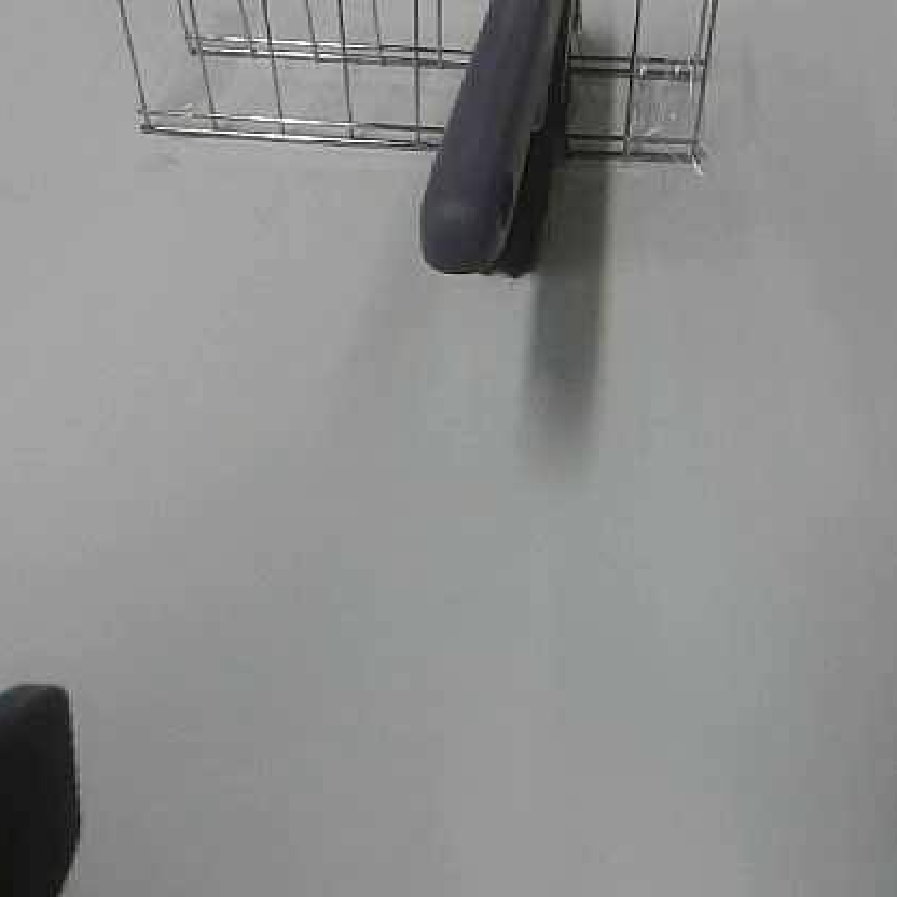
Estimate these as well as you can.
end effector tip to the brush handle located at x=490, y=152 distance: 265 millimetres
